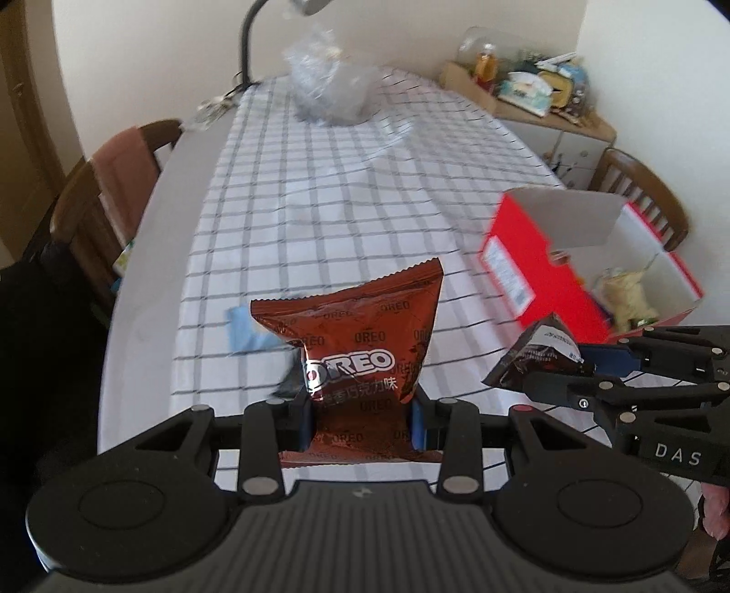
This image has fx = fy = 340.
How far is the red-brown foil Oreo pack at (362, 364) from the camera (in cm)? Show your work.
Real size ~ 7.1 cm
Endpoints: (346, 289), (383, 460)
Apparent size = sqrt((383 - 346)**2 + (460 - 289)**2) = 175 px
Distance = focal length * real size / apparent size = 340 * 7.1 / 175 = 13.8 cm
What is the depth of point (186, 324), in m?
0.34
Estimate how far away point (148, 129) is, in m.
0.63
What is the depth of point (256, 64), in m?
0.82
